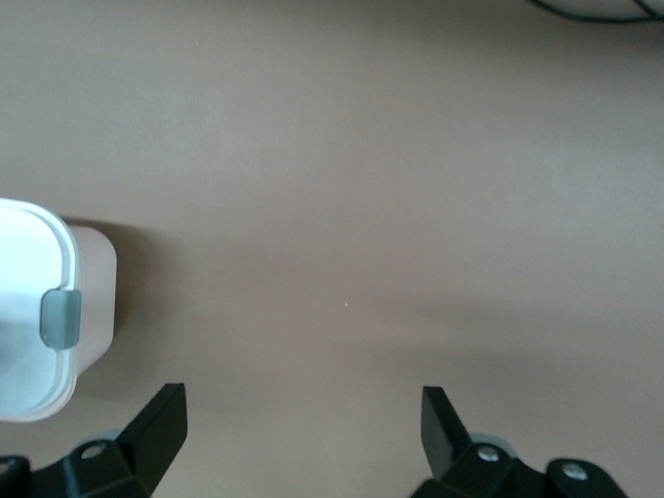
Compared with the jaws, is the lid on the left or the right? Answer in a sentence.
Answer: I'm going with left.
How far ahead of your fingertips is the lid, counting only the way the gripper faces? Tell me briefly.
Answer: About 263 millimeters, forward only.
